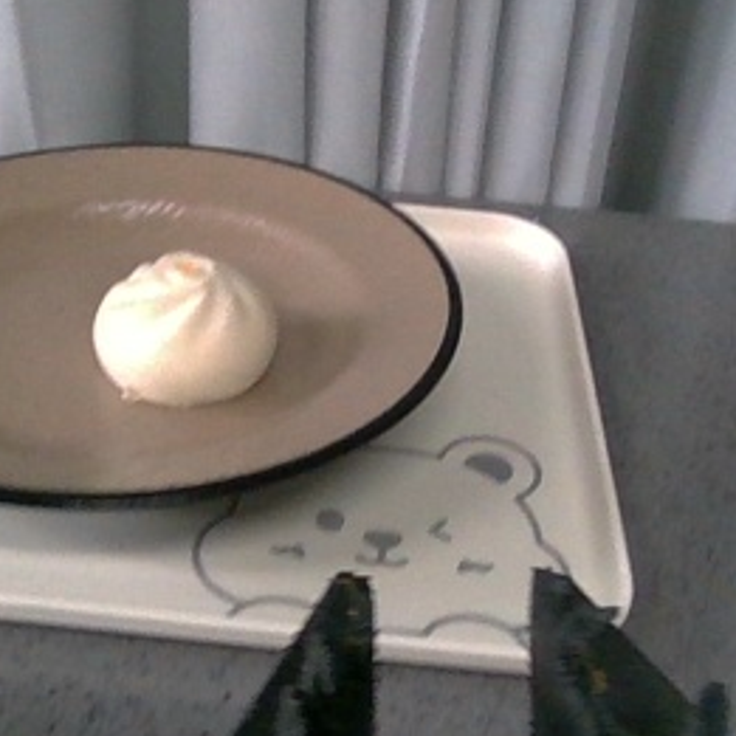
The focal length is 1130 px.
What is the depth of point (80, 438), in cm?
35.8
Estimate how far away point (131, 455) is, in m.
0.35
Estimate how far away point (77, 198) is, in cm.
46.4
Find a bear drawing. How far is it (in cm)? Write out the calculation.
Position in the image: (444, 534)
Opposite edges: (211, 522), (546, 542)
Span in the image = sqrt((546 - 211)^2 + (542 - 522)^2) = 336 px
True span ≈ 10.5 cm
Distance = focal length * true span / span in the image = 1130 * 10.5 / 336 = 35.3 cm
